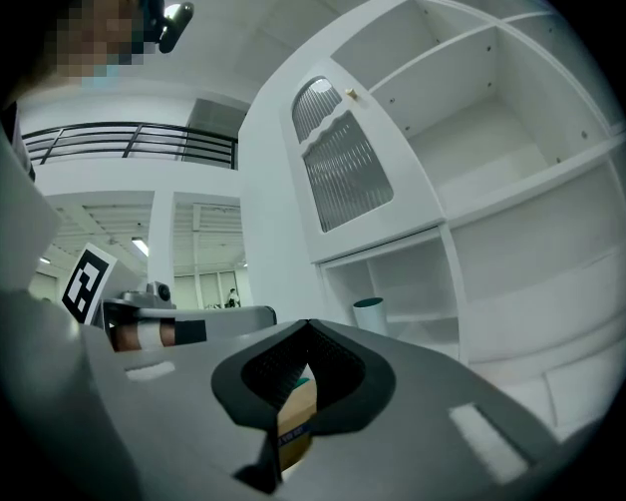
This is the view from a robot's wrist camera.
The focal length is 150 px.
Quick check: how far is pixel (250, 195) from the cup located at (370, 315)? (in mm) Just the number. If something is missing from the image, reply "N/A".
1517

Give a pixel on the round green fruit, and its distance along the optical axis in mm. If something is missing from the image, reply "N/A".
N/A

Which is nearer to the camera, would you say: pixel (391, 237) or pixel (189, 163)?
pixel (391, 237)

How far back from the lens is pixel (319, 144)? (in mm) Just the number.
343

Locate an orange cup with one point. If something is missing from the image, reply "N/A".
N/A

